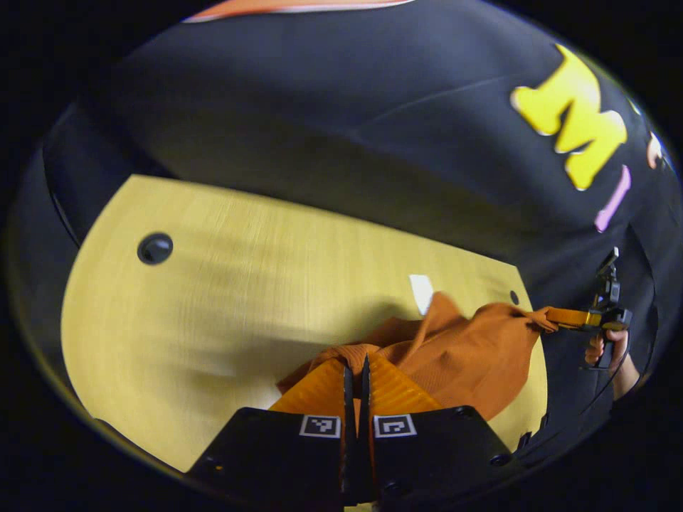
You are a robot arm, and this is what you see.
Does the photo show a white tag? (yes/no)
Yes
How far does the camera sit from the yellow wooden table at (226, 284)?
27.2 cm
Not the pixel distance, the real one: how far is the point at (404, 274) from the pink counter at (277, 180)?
Not visible
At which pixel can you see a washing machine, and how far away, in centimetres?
No washing machine visible
